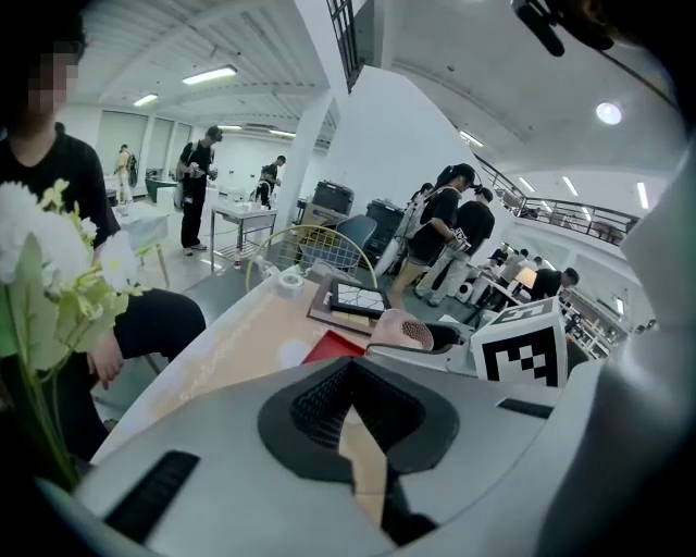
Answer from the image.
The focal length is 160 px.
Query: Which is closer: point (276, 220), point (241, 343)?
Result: Point (241, 343).
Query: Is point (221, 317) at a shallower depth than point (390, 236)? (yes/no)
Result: Yes.
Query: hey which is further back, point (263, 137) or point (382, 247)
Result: Point (263, 137).
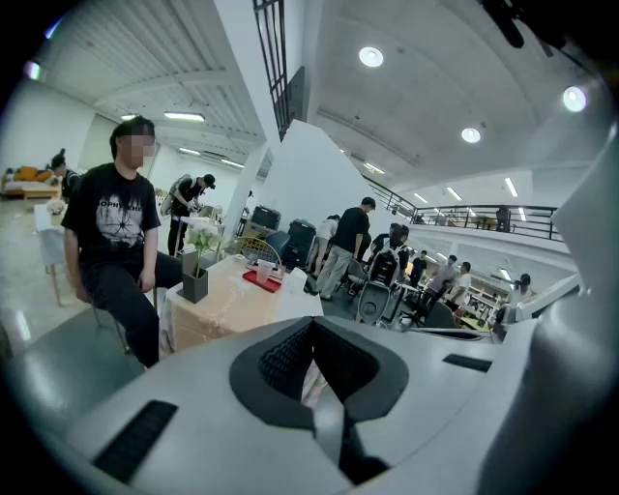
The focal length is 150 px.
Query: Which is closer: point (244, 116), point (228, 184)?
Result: Point (244, 116).
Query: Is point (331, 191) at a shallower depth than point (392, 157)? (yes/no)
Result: Yes.
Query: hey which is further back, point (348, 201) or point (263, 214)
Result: Point (348, 201).
